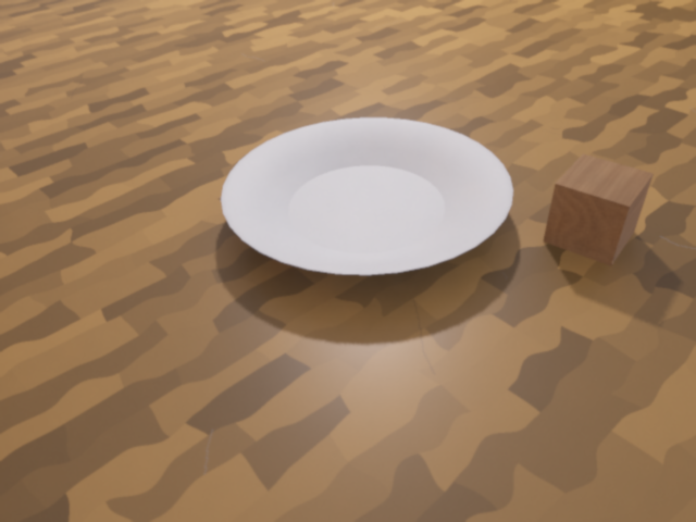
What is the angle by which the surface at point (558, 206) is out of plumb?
0 deg
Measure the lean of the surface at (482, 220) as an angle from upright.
64 deg
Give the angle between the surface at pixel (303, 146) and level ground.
26 deg
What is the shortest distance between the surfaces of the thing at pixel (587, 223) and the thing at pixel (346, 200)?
18 mm
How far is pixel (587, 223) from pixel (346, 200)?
126 mm
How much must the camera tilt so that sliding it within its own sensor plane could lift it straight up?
39 deg
